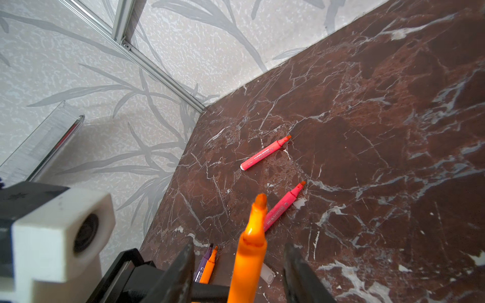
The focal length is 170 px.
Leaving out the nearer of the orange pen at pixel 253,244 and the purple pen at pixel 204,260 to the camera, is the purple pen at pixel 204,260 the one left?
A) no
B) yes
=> B) yes
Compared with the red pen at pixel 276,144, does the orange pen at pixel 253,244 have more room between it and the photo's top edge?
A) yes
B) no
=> A) yes
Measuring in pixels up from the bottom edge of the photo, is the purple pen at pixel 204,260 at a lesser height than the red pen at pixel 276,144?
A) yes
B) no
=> A) yes
